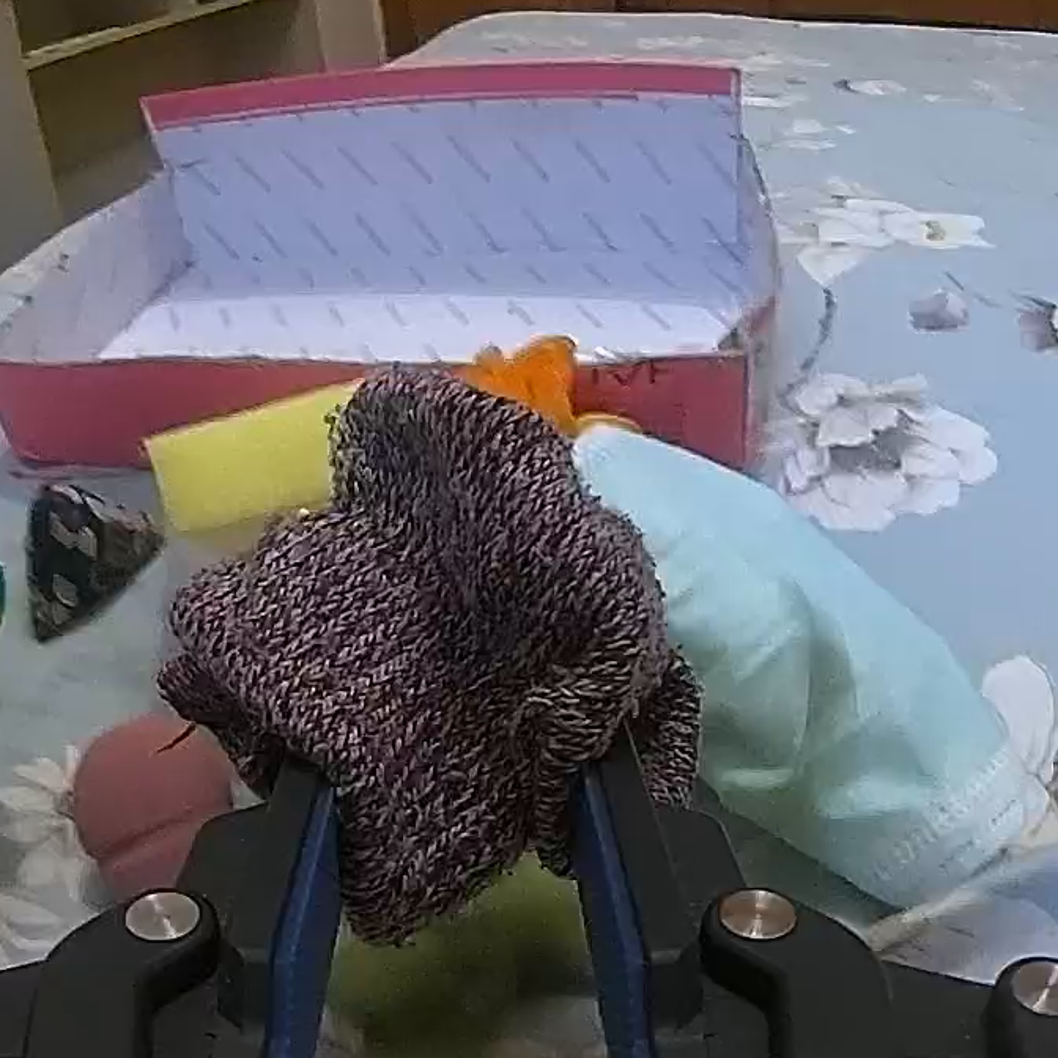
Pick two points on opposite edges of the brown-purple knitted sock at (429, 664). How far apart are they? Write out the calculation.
True size ≈ 4.7 cm
Edges: (303, 767), (619, 512)
Apparent size = √((619 − 303)² + (767 − 512)²) = 406 px
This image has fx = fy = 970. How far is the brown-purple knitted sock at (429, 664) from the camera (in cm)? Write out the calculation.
Distance from the camera = focal length × true size / apparent size = 970 × 4.7 / 406 = 11.2 cm
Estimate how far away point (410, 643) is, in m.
0.114
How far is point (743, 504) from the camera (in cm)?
21.1
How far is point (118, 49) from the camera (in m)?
1.897
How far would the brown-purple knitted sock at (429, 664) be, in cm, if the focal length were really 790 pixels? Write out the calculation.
Distance from the camera = focal length × true size / apparent size = 790 × 4.7 / 406 = 9.1 cm
